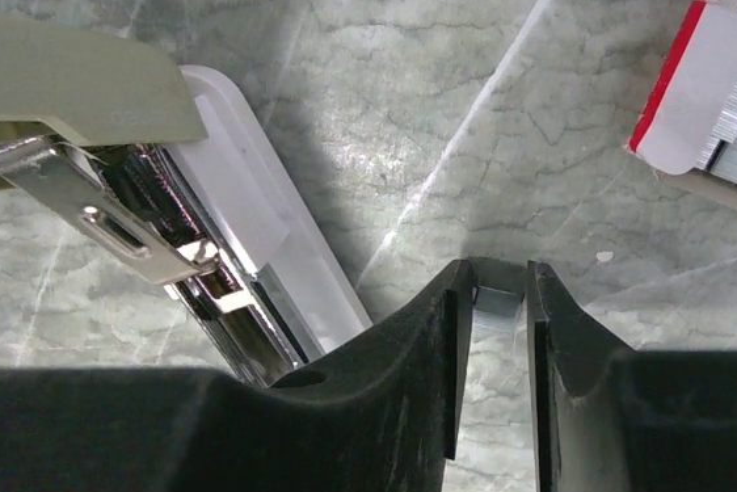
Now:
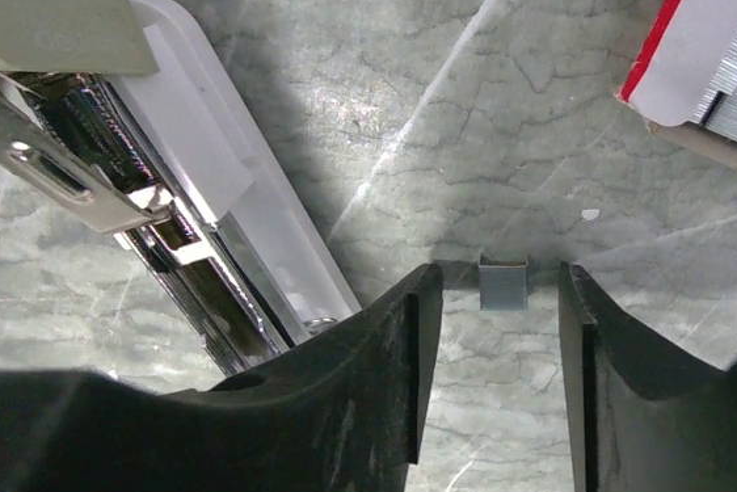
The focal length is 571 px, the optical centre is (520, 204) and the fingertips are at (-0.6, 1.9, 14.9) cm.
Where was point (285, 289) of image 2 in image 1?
[317, 333]
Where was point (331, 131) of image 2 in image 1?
[360, 185]
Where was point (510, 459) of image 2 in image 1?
out of view
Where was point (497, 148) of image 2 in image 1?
[515, 197]
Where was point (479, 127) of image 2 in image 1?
[497, 178]
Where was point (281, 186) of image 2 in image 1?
[313, 237]
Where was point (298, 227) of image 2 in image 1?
[329, 274]
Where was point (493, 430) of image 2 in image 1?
[516, 470]
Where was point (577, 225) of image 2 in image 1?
[592, 267]
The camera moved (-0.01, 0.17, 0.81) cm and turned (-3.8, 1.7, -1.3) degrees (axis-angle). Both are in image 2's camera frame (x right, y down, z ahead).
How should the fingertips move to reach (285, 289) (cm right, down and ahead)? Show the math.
Same point in image 1: (317, 333)
Lens distortion: small
Without the rotation = (317, 333) rotated by (3.8, -1.7, 1.3) degrees = (298, 290)
Shift in x = 298 - 285 = 13 px
Pixels from centre = 298 - 520 = -222 px
Depth = (focal length · move right - pixels from centre · move ahead) / shift = (571 · (-0.01) - (-222) · 0.81) / 13 = (-5.71 - (-179.82)) / 13 = 174.11 / 13 = 13.4 cm
Right of the camera = (x - centre x) · depth / focal length = (285 - 520) · 13.4 / 571 = -5.5 cm
Down from the camera = (y - centre y) · depth / focal length = (289 - 204) · 13.4 / 571 = 2.0 cm
From the fingertips = (right, down, depth) - fingertips = (-5.5, 2.0, 13.4) - (-0.6, 1.9, 14.9) = (-4.9, 0.1, -1.5) cm
Between the fingers? maybe
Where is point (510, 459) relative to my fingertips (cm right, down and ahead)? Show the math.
Same point in image 1: out of view, so can't triangulate
Estimated depth ≈ 19.0 cm
Right of the camera = (x - centre x) · depth / focal length = (510 - 520) · 19.0 / 571 = -0.3 cm
Down from the camera = (y - centre y) · depth / focal length = (459 - 204) · 19.0 / 571 = 8.5 cm
From the fingertips = (right, down, depth) - fingertips = (-0.3, 8.5, 19.0) - (-0.6, 1.9, 14.9) = (0.3, 6.6, 4.1) cm
Between the fingers? no
